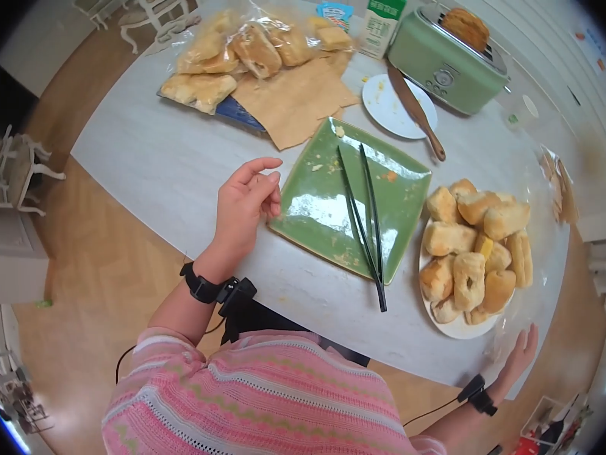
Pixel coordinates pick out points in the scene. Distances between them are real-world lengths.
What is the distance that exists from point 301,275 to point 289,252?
0.043m

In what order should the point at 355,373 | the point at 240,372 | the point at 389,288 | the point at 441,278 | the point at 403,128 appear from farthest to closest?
the point at 403,128 → the point at 389,288 → the point at 441,278 → the point at 355,373 → the point at 240,372

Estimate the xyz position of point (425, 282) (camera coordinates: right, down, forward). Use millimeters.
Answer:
(196, 88, 328)

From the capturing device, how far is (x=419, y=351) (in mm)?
363

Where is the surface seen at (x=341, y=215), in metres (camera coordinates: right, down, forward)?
(0.065, -0.020, 0.389)

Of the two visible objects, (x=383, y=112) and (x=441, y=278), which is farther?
(x=383, y=112)

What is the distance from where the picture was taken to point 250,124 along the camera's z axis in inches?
15.39

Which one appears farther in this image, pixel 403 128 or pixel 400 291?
pixel 403 128

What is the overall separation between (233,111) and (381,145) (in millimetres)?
290

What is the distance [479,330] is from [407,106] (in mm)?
509

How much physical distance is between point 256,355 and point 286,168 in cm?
31.0

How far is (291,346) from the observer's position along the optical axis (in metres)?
0.253

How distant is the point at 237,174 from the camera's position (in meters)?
0.280

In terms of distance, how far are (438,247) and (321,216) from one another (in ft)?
0.654

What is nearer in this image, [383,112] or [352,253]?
[352,253]

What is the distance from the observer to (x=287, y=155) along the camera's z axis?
0.409m

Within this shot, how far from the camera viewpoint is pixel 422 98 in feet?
1.393

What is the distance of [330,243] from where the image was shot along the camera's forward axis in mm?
375

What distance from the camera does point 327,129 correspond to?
0.397m

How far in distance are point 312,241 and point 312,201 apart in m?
0.067

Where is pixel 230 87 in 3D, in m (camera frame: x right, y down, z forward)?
(-0.146, -0.281, 0.388)

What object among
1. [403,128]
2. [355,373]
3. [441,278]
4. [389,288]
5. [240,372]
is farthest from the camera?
[403,128]

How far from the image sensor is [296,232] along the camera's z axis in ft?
1.231
